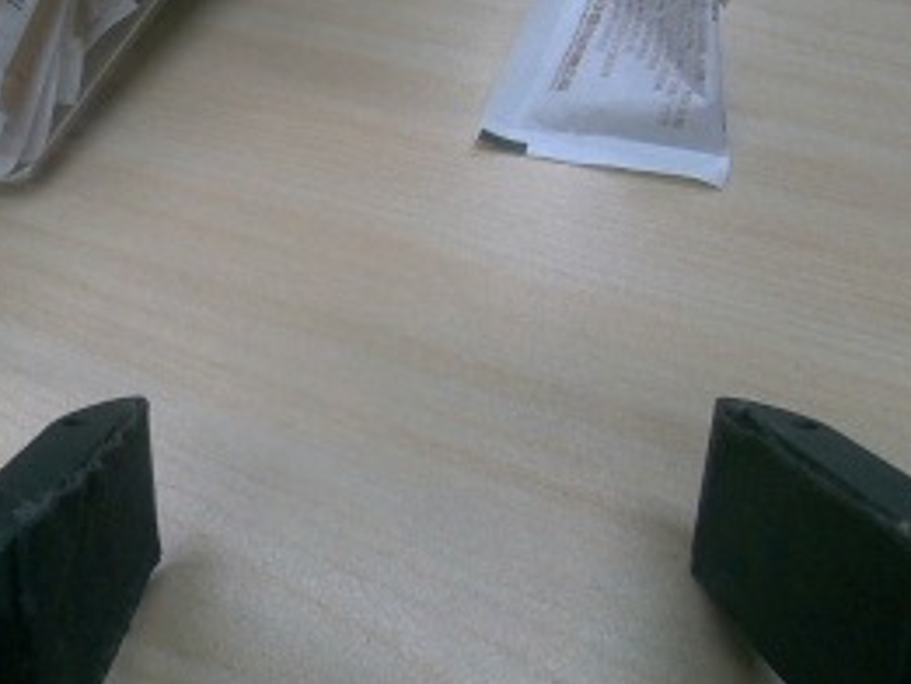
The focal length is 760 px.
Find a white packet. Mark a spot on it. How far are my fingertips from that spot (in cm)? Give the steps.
Where the fingertips would meet: at (414, 431), depth: about 11.2 cm
White packet: at (605, 99), depth: about 15.2 cm
Forward = object depth - fingertip depth = 15.2 - 11.2 = 4.0 cm
Right of the fingertips: about 4.2 cm
Down from the fingertips: about -6.4 cm
Distance = sqrt(forward^2 + right^2 + down^2) = sqrt(4.0^2 + 4.2^2 + (-6.4)^2) = 8.6 cm
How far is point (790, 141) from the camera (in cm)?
15.4
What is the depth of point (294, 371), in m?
0.125
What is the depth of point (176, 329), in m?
0.131
